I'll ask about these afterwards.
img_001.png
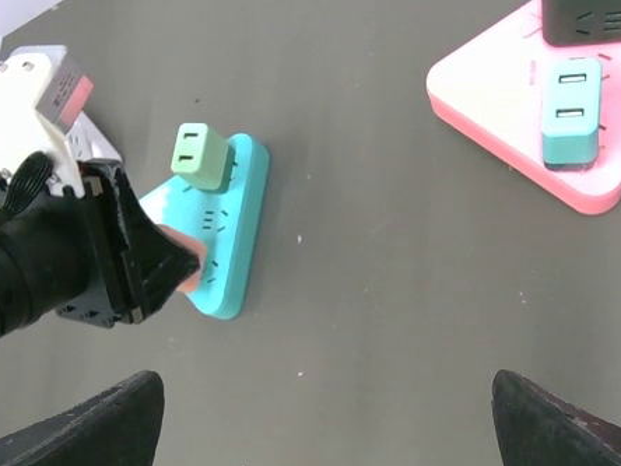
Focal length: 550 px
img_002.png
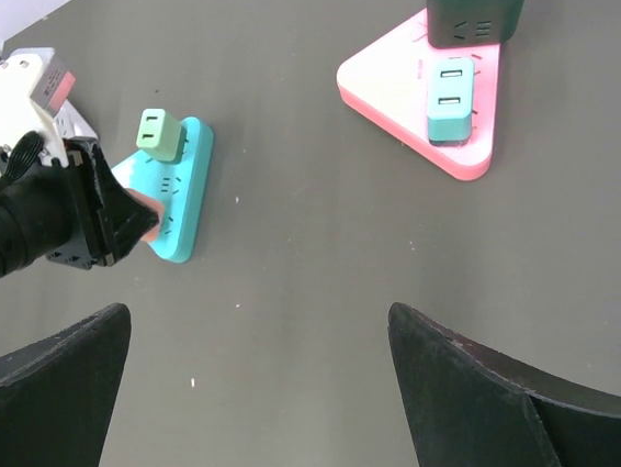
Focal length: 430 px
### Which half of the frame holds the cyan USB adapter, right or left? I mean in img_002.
right

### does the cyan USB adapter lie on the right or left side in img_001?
right

